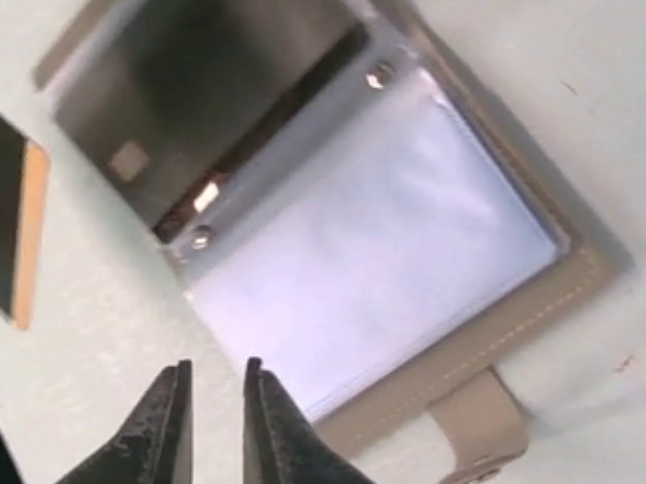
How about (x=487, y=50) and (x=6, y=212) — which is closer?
(x=6, y=212)

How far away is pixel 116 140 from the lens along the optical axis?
9.95 inches

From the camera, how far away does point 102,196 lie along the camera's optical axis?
0.912ft

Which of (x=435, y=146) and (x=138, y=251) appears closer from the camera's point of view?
(x=435, y=146)

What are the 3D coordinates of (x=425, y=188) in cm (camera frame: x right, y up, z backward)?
(2.6, 1.4, -22.7)

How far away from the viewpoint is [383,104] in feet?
0.76

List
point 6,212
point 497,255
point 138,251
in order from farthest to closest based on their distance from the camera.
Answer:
point 138,251, point 497,255, point 6,212

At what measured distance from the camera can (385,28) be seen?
0.745 ft

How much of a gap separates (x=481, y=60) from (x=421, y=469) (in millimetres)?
114

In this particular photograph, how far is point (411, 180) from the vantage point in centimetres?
22.8

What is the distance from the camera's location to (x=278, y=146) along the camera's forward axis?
23.9 centimetres

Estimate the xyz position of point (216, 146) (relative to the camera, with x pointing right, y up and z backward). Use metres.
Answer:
(-0.031, 0.027, -0.243)

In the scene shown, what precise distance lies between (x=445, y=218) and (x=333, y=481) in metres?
0.14

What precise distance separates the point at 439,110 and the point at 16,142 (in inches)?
4.17

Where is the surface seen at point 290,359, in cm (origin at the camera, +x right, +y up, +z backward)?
(-1.0, -3.4, -24.6)

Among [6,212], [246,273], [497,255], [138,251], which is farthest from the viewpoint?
[138,251]

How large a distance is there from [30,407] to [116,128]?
0.12m

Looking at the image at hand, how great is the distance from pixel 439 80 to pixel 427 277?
0.05 meters

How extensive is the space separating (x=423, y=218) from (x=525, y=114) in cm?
3.6

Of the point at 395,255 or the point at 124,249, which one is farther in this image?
the point at 124,249

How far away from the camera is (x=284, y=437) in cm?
10.5

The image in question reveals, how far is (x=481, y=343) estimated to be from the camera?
22.7 cm

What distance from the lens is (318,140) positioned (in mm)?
236
